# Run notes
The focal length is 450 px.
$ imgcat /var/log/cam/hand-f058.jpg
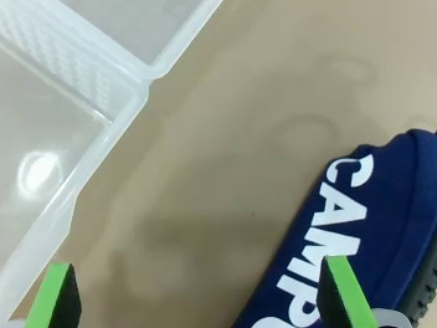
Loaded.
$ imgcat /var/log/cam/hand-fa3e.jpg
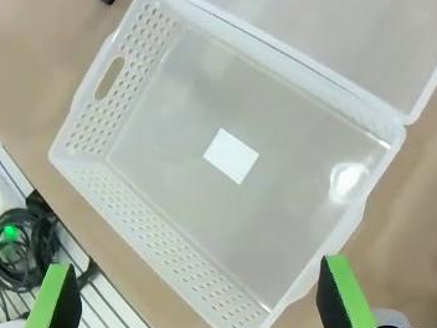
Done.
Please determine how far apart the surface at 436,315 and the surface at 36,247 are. About 61.7 cm.
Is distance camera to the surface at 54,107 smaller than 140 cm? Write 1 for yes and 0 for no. 1
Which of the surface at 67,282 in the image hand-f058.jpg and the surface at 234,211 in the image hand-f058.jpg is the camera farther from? It's the surface at 234,211 in the image hand-f058.jpg.
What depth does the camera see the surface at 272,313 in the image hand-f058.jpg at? I'd estimate 23.3 cm.
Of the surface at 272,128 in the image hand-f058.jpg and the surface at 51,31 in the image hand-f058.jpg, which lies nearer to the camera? The surface at 51,31 in the image hand-f058.jpg, it seems.
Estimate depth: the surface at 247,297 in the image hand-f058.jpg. Roughly 26.2 cm.
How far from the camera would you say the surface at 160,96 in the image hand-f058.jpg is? It's roughly 26.3 cm from the lens.
